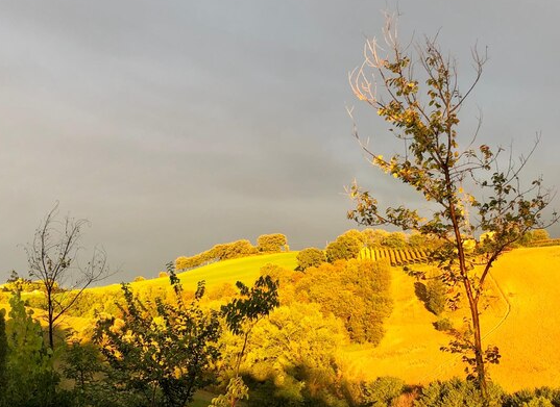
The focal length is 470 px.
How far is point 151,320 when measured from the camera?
13.5 m

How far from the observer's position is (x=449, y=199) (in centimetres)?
963

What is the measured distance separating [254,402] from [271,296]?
25786 mm

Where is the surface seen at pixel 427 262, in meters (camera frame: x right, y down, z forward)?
(3.09, 1.25, 9.92)

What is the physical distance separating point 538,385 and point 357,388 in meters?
14.8

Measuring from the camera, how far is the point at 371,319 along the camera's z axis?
57.7 metres

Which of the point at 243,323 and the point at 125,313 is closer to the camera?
the point at 243,323

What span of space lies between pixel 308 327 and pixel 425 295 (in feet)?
105

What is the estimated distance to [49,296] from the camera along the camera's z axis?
17230 millimetres

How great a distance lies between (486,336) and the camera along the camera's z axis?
5331 cm

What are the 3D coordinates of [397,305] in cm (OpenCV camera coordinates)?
(1636, 1422, 6531)

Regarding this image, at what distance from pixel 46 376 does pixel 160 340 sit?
3.46 metres

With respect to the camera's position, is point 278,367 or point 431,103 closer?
point 431,103

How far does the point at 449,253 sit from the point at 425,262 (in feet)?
1.70

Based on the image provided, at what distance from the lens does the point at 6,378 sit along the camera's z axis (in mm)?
9886

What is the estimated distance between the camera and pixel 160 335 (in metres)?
12.1

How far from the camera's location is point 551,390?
71.0 feet

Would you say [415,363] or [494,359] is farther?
[415,363]

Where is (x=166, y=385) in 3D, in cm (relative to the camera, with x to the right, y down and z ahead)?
(-299, 480, 1220)

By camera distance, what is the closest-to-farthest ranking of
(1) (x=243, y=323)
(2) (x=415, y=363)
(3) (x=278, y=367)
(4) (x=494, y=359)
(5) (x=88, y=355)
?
(4) (x=494, y=359) → (1) (x=243, y=323) → (5) (x=88, y=355) → (3) (x=278, y=367) → (2) (x=415, y=363)

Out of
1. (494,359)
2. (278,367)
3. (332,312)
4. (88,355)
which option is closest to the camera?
(494,359)

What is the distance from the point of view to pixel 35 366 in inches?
419

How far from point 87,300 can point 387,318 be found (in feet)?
164
